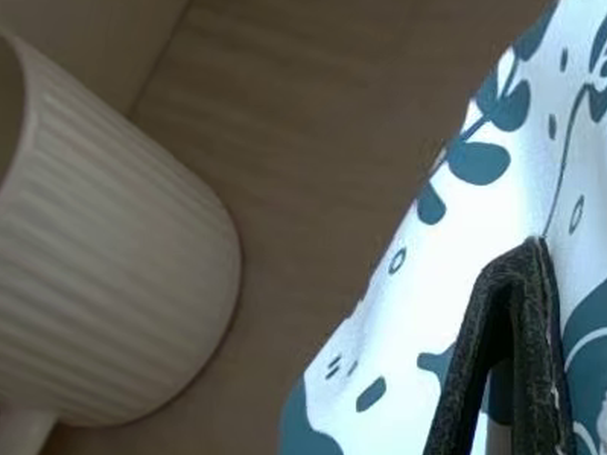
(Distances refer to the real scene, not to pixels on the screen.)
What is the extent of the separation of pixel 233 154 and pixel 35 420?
11.0 centimetres

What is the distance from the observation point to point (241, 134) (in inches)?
13.87

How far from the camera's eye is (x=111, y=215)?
0.888ft

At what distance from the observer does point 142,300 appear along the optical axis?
0.283m

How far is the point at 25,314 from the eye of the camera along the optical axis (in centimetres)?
26.1

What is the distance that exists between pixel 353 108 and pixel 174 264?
83 millimetres

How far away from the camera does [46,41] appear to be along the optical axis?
1.168 feet

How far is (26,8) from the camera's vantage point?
34.8cm

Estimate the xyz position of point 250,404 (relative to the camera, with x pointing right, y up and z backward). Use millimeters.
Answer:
(-15, -54, -300)

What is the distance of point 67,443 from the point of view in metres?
0.331

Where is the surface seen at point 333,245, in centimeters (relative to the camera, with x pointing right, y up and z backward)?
(1.0, -0.6, -31.0)

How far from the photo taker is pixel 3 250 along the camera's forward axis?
248 mm

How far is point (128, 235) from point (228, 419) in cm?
6.6
